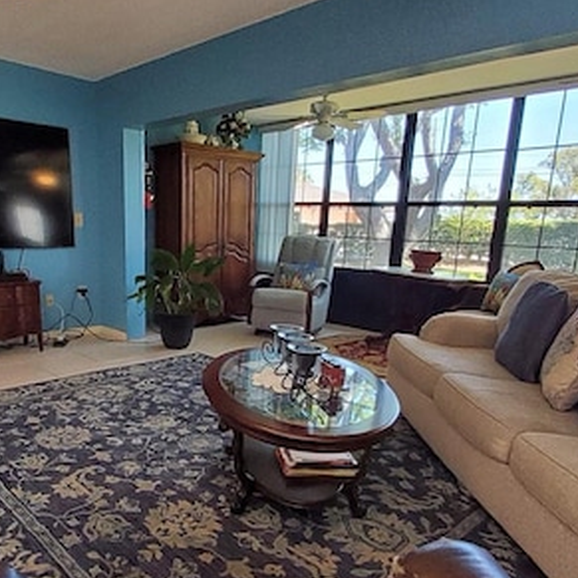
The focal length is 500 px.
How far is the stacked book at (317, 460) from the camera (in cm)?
191.8
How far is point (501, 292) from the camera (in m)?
3.374
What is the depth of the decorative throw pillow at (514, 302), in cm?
276.1
